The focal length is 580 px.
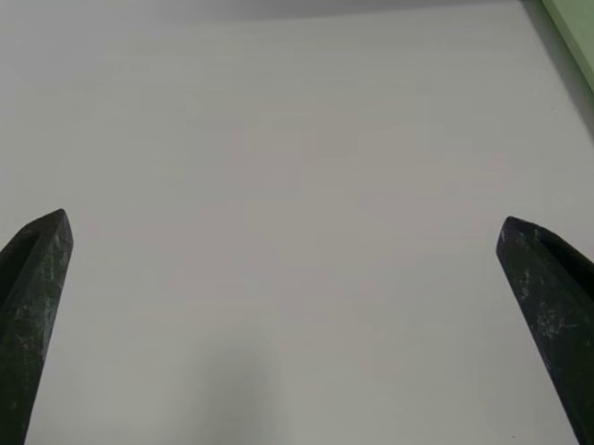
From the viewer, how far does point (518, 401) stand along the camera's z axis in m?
0.24

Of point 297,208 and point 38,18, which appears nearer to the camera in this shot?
point 297,208

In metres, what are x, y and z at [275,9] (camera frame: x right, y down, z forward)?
(-0.016, -0.146, 0.403)

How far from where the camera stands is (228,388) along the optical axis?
0.790ft

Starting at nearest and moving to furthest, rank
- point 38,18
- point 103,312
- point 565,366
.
1. point 565,366
2. point 103,312
3. point 38,18

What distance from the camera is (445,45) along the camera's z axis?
0.38 meters

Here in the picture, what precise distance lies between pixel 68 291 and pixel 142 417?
0.07m

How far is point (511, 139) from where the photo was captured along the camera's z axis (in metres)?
0.33

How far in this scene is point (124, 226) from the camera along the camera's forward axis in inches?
11.48

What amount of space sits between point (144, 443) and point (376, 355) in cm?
10.4

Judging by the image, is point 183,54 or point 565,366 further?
point 183,54

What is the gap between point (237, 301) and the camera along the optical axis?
0.27m

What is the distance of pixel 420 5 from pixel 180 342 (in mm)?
283

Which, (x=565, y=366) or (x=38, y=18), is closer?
(x=565, y=366)

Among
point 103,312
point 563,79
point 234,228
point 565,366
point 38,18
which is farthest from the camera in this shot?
point 38,18

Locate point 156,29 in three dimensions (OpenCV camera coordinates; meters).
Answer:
(-0.097, -0.132, 0.392)

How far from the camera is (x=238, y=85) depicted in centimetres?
35.6

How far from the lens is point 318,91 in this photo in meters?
0.35

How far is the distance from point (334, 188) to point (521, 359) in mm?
121

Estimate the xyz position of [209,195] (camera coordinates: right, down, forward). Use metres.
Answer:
(-0.047, -0.014, 0.304)

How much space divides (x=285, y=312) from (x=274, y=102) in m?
0.14

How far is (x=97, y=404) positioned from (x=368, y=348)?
0.390 feet

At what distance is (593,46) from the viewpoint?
371mm
